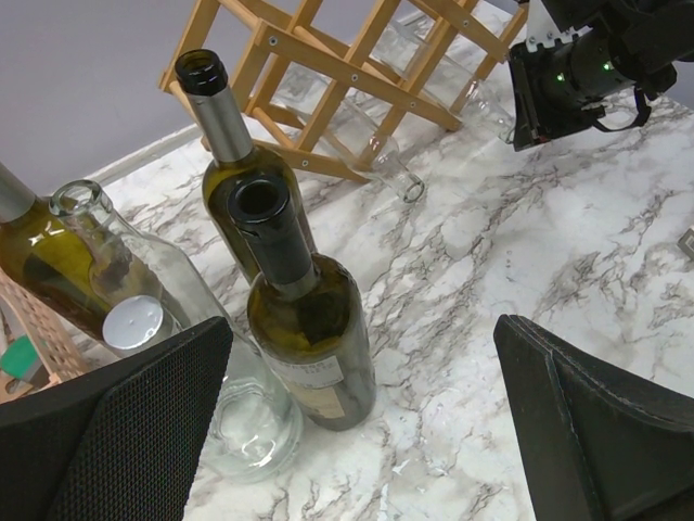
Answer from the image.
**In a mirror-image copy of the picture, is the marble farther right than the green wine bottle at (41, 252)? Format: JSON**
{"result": "no"}

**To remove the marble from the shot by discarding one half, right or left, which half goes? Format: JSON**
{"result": "right"}

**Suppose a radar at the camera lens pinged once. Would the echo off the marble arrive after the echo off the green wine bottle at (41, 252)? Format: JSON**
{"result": "yes"}

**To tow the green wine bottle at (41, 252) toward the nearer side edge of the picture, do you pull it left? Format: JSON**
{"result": "yes"}

